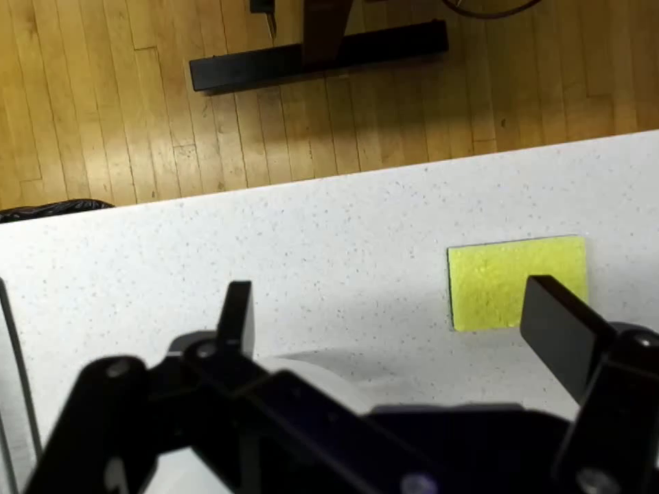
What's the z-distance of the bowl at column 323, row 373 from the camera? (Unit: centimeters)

44.8 cm

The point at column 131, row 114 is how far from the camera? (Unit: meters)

1.191 m

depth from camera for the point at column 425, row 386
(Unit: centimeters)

45.6 cm

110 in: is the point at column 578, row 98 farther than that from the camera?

no

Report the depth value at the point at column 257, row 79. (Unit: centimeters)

119.0 cm

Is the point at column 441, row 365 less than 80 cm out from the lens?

yes

